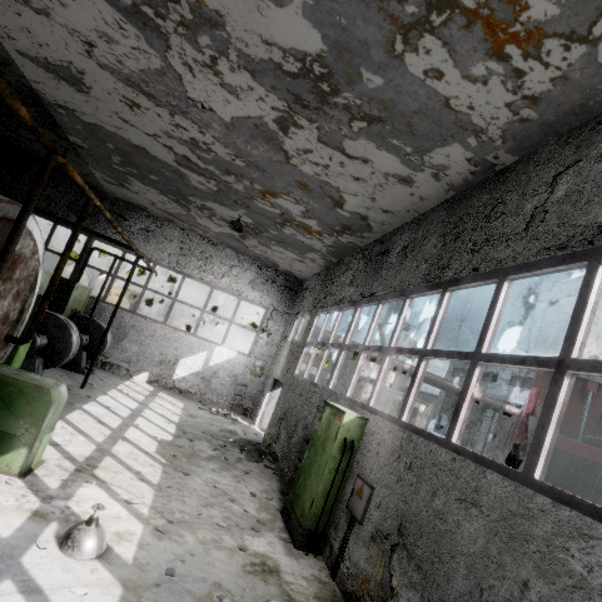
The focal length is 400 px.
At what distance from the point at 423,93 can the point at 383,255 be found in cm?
464

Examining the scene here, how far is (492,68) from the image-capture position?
15.7ft

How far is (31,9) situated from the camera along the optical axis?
736 cm

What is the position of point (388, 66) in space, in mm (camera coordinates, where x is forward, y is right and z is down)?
(5396, 1142, -2973)

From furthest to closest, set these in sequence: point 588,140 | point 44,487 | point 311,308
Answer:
point 311,308, point 44,487, point 588,140

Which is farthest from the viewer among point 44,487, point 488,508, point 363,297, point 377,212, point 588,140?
point 363,297

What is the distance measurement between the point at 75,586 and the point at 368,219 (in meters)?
8.72

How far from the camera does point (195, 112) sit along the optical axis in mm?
8399

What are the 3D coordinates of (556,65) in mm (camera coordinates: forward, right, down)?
(4444, 2763, -2512)

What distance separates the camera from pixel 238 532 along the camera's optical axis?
640 centimetres

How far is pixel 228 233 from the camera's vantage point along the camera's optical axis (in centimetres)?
1627

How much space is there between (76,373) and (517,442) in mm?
15219

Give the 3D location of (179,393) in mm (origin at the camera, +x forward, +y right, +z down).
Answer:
(17695, -5341, 4173)

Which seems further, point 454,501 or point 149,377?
point 149,377

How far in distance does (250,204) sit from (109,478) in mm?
8168

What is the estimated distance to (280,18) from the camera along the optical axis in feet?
17.7

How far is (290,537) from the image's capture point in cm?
684

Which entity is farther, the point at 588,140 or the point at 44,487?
the point at 44,487

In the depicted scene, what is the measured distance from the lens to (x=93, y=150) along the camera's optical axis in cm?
1305

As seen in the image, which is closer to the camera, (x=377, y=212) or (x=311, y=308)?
(x=377, y=212)

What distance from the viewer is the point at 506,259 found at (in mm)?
5226

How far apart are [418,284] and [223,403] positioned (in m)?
13.1

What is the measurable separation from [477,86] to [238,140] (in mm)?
5133
